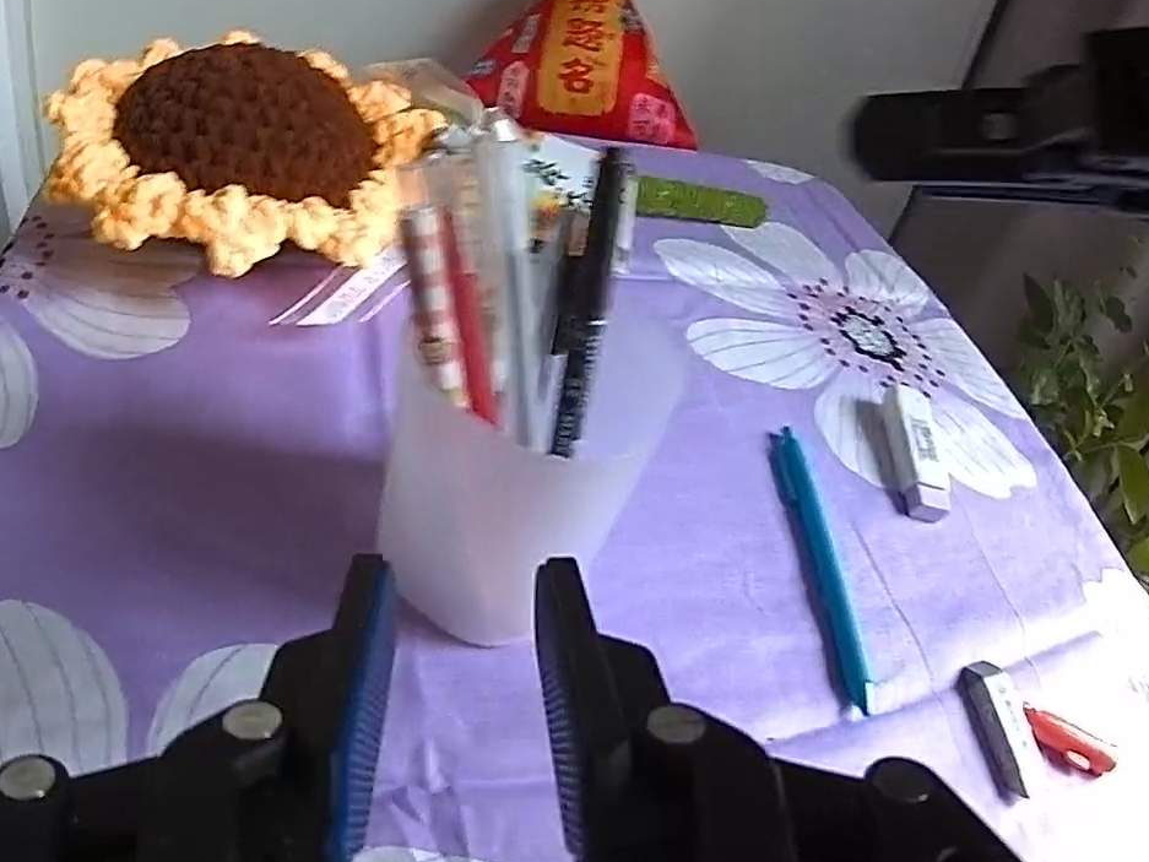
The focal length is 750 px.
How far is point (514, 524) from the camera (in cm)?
18.6
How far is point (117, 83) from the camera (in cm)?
34.4
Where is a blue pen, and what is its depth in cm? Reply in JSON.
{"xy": [787, 460], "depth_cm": 31.0}
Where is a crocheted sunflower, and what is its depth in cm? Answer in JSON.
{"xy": [236, 145], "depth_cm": 30.7}
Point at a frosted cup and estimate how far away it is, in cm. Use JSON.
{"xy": [473, 510], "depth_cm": 18.6}
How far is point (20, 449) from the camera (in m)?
0.244
